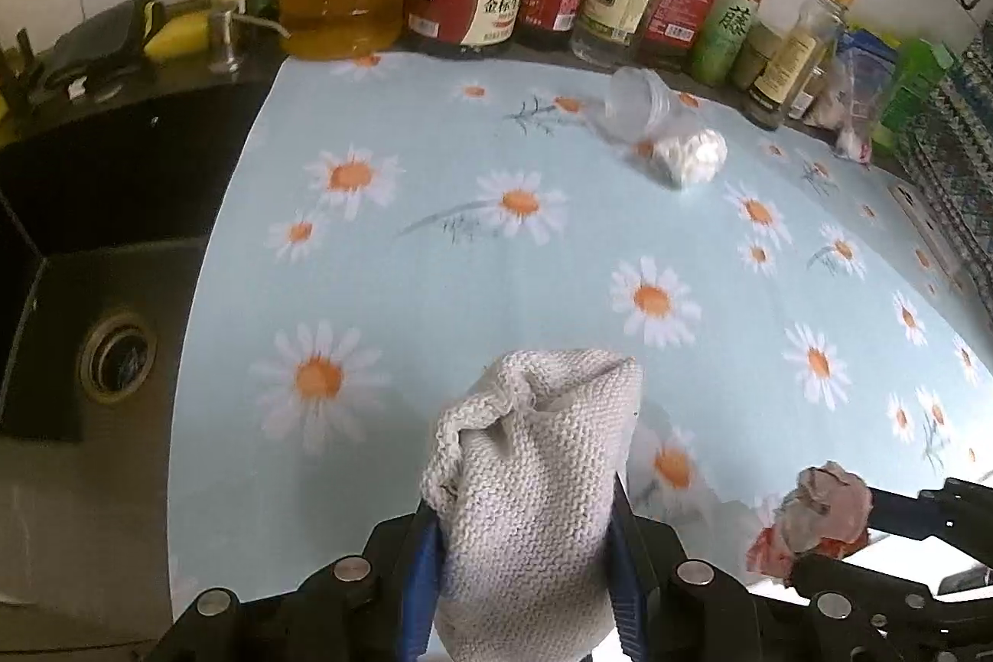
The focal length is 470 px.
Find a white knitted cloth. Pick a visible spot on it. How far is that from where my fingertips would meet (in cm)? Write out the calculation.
Where the fingertips would meet: at (527, 488), depth ≈ 13.1 cm
White knitted cloth: at (519, 474), depth ≈ 9.5 cm
Forward = object depth - fingertip depth = 9.5 - 13.1 = -3.6 cm
Right of the fingertips ≈ -0.2 cm
Down from the fingertips ≈ -1.3 cm
Distance = sqrt(forward^2 + right^2 + down^2) = sqrt((-3.6)^2 + (-0.2)^2 + (-1.3)^2) = 3.8 cm
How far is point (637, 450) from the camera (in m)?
0.223
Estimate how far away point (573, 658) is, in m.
0.102
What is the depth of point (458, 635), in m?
0.103
